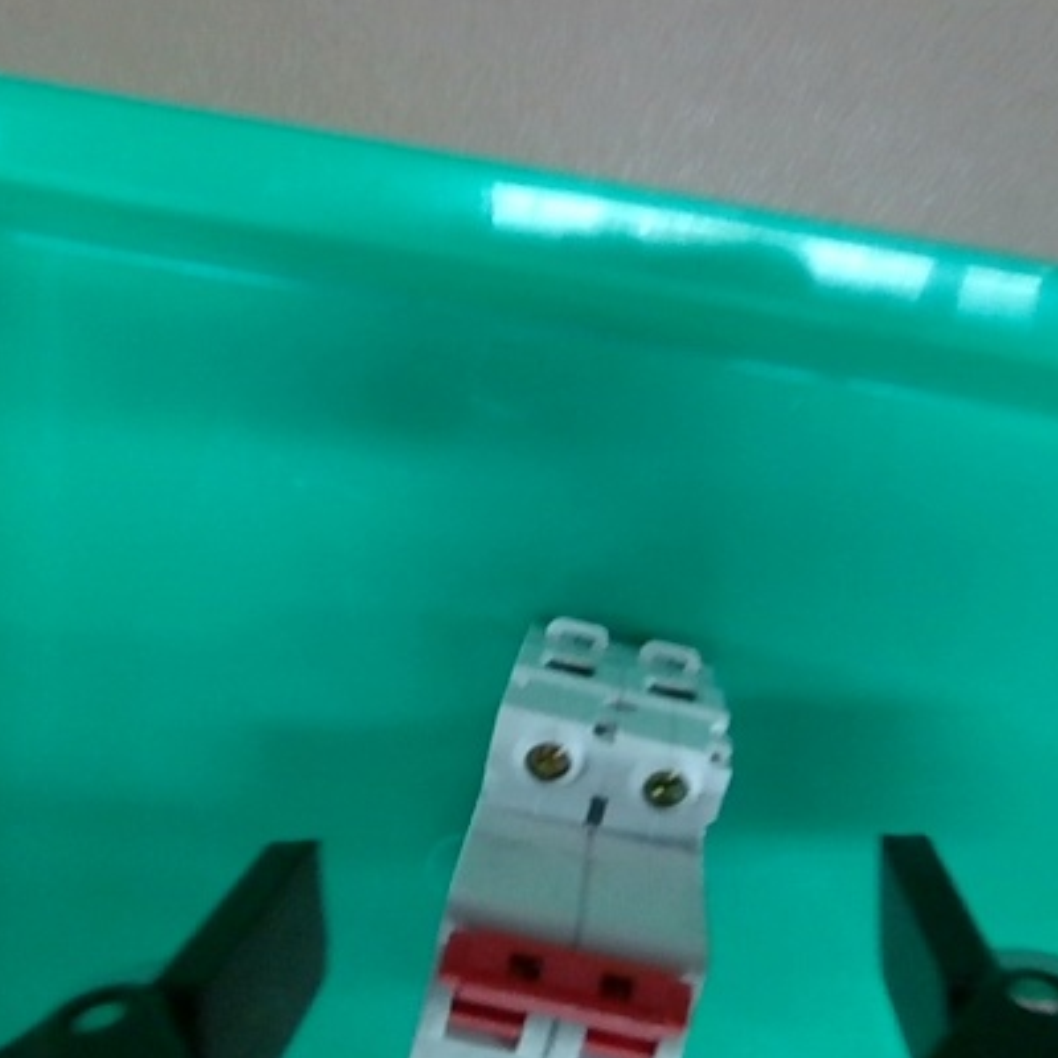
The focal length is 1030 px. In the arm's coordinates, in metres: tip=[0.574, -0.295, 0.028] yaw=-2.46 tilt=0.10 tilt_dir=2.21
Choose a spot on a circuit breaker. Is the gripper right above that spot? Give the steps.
Circuit breaker: at (588, 908)
Spot straight below the gripper: (600, 863)
Gap right in the image ~ 0.000 m
Gap up in the image ~ 0.011 m, ignoring height (the point only appears below the landing spot because of the viewpoint)
Image right, in the arm's axes = (cos(yaw), sin(yaw)) = (cos(-2.46), sin(-2.46)) = (-0.777, -0.630)
Image up, in the arm's axes = (-sin(yaw), cos(yaw)) = (0.630, -0.777)
Move = gap right * image right + gap up * image up = 0.000 * (-0.777, -0.630) + 0.011 * (0.630, -0.777) = (0.007, -0.009) m
Goal = tip + move = (0.574, -0.295) + (0.007, -0.009) = (0.581, -0.304) m
Length of the move = sqrt(0.007**2 + (-0.009)**2) = 0.011 m
Lined up (within 0.02 m)? 0.011 < 0.02, so yes
